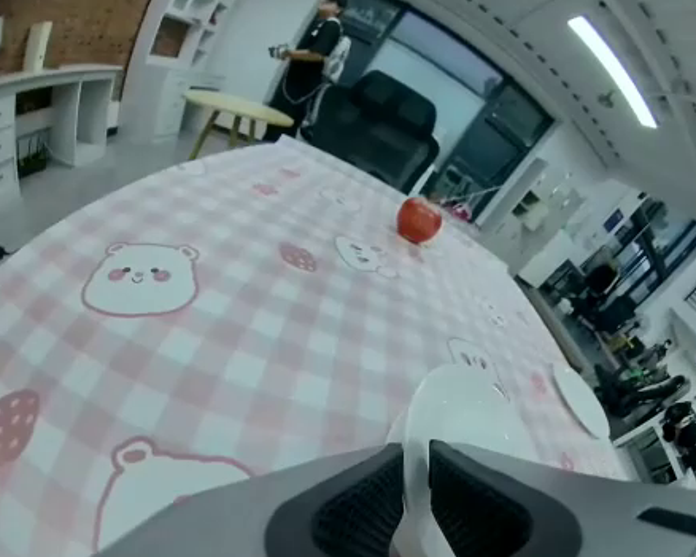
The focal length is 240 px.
The camera sees the point at (445,126) at a depth of 316.6 cm.
The range from the camera to the point at (255,457) is 10.2 cm.
Between the point at (445,126) and the point at (255,457), the distance is 410.7 cm.
The range from the camera to the point at (541,417) is 19.3 cm.
Of the point at (439,225) and the point at (350,183), the one nearer the lens is the point at (439,225).
Of the point at (467,257) and the point at (512,374), the one farther from the camera is the point at (467,257).
